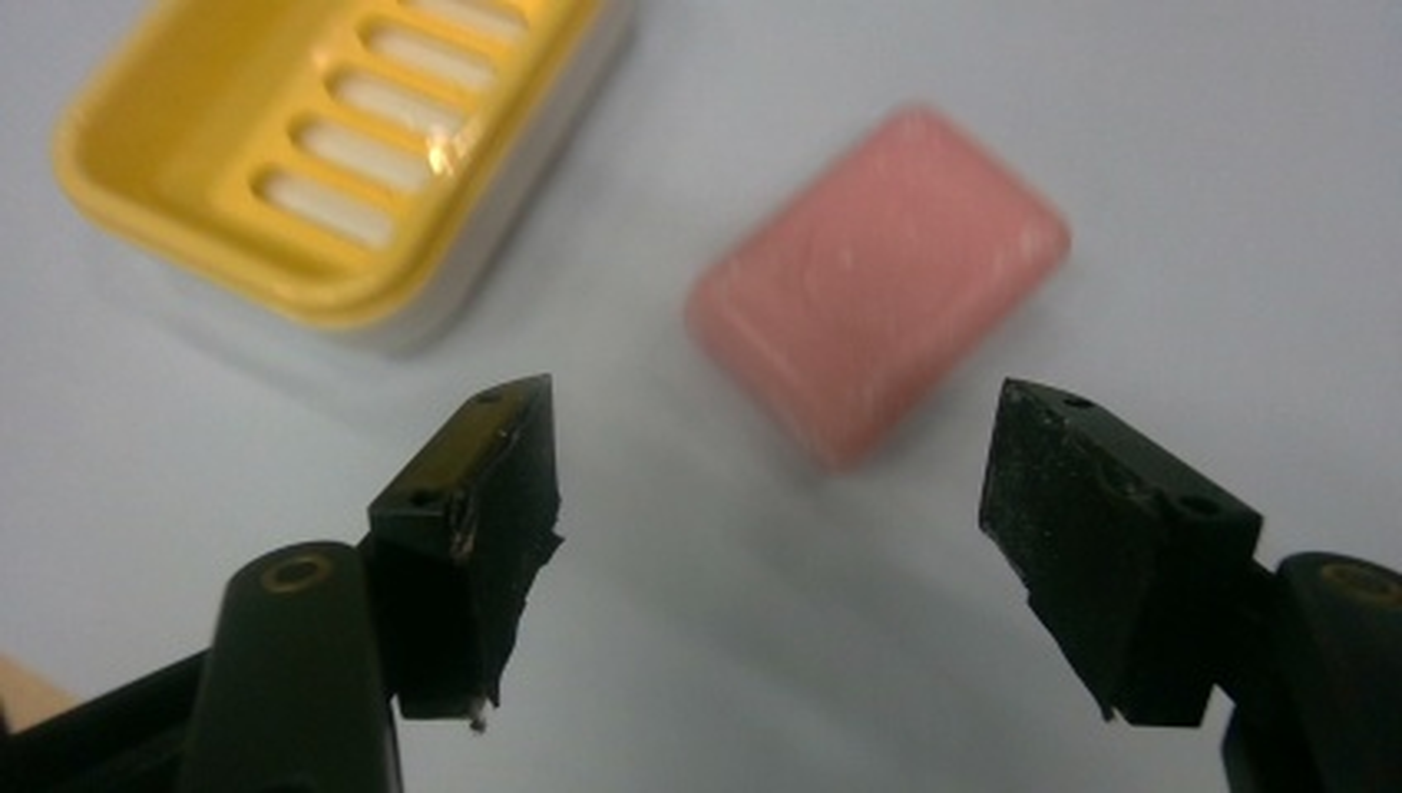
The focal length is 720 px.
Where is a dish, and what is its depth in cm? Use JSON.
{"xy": [200, 249], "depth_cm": 15.2}
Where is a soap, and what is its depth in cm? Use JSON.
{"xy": [877, 282], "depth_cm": 15.2}
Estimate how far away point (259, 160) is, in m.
0.180
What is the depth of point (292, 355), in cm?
18.2
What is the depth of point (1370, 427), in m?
0.173
